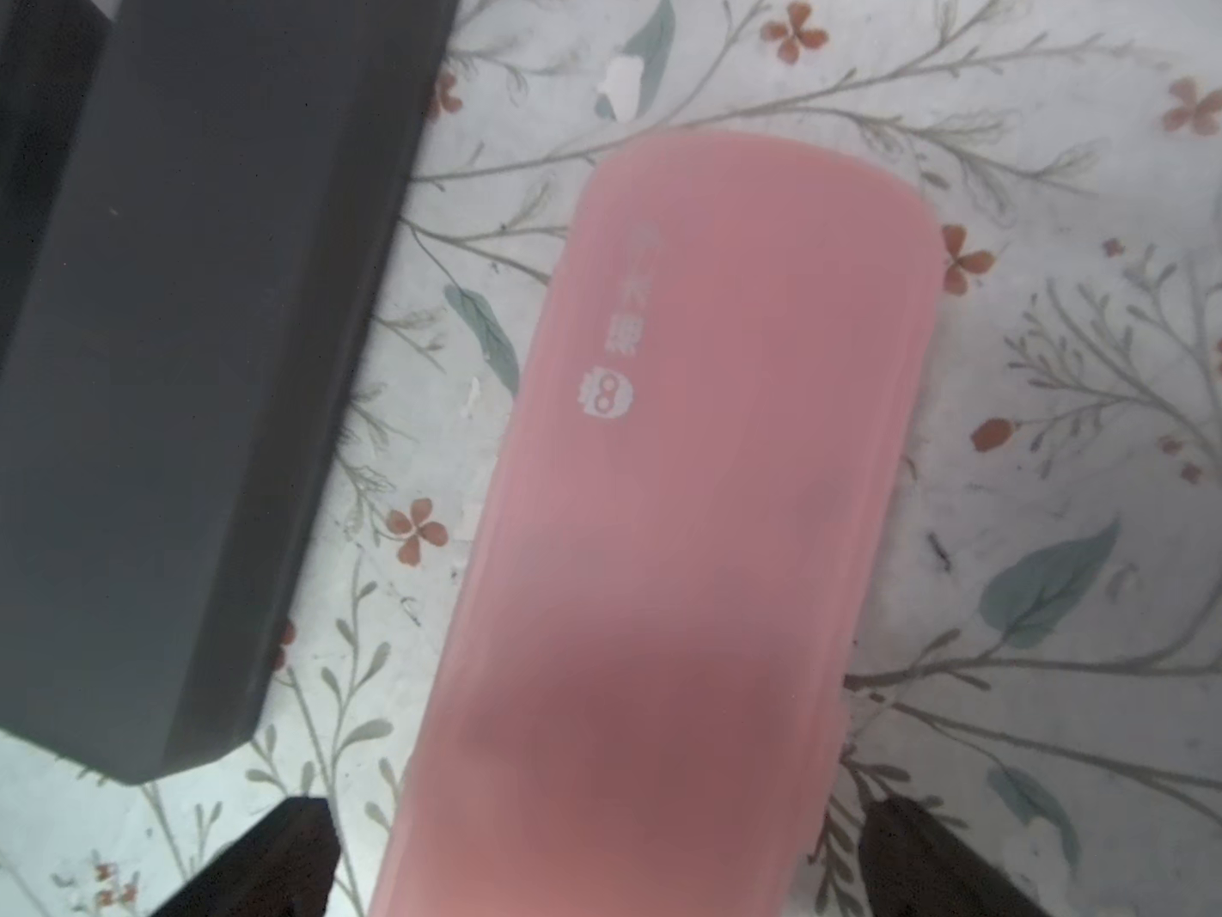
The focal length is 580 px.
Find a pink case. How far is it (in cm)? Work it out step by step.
Pixel: (635, 724)
Edge pixels: (472, 558), (843, 666)
Size in the image = √((843 − 472)² + (666 − 558)²) = 386 px
Physical size ≈ 7.9 cm
Depth = focal length × physical size / size in the image = 580 × 7.9 / 386 = 11.9 cm
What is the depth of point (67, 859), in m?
0.15
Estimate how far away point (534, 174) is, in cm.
14.6
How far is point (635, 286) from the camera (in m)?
0.12
